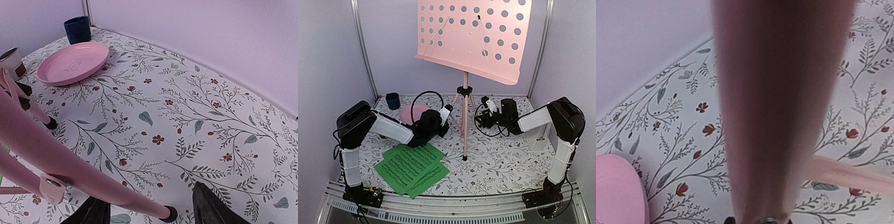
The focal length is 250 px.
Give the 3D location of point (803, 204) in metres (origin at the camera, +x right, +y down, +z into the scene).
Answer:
(0.046, 0.075, 0.187)

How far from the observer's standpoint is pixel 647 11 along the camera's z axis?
14.31 inches

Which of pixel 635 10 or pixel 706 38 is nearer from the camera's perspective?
pixel 635 10

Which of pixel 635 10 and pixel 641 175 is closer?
pixel 641 175

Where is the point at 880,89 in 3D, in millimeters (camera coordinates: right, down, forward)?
(137, -21, 224)

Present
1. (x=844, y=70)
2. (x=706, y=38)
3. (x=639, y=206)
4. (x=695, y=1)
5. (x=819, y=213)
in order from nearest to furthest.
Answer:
(x=819, y=213) < (x=639, y=206) < (x=844, y=70) < (x=695, y=1) < (x=706, y=38)

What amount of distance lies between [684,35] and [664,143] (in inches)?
8.43

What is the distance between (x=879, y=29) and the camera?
0.907ft

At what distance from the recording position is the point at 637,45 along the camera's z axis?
388 millimetres

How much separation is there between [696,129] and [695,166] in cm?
5.0

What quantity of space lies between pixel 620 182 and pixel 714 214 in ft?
0.431

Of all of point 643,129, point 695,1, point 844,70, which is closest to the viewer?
point 844,70

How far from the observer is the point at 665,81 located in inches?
15.10

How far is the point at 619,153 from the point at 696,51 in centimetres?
20.7

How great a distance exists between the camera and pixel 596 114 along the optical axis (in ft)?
1.344

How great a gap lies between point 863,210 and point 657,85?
0.342 metres

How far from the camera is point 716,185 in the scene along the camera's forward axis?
0.751 ft

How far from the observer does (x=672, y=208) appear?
23.0cm

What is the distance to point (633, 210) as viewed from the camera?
0.236 metres

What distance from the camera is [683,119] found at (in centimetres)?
30.7

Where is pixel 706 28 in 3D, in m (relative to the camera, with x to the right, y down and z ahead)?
(-0.072, -0.150, 0.429)

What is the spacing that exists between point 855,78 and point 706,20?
28.7 centimetres
